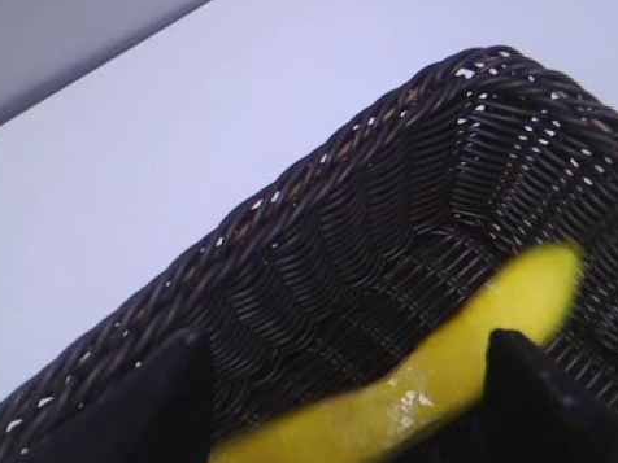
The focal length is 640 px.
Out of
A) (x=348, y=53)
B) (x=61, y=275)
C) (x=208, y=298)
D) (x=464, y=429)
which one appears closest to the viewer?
(x=208, y=298)

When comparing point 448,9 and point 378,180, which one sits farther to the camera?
point 448,9

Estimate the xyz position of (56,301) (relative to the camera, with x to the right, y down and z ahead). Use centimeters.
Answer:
(-11.4, 3.1, 29.7)

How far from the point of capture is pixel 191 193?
0.32 meters

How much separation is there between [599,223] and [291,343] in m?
0.13

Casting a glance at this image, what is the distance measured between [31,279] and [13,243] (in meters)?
0.02

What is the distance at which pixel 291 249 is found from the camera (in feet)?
0.76

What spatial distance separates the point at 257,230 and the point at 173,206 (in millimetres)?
111

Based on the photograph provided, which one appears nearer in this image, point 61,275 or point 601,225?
point 601,225

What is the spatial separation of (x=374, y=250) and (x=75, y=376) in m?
0.13

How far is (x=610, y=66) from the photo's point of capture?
0.36 metres

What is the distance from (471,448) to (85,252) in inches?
7.61

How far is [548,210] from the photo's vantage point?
0.25 metres

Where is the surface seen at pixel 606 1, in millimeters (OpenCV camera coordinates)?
(181, -140, 378)

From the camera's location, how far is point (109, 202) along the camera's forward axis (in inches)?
12.46

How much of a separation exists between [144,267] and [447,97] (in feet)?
0.54

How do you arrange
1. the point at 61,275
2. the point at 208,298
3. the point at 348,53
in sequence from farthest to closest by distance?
the point at 348,53
the point at 61,275
the point at 208,298

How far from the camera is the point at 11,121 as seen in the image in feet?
1.07

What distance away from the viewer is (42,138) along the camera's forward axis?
1.062 feet

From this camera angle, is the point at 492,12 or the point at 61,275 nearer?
the point at 61,275

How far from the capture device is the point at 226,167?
32.7cm

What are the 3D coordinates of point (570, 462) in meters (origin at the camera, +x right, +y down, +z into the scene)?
(0.040, 0.035, 0.099)

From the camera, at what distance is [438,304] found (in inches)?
11.53
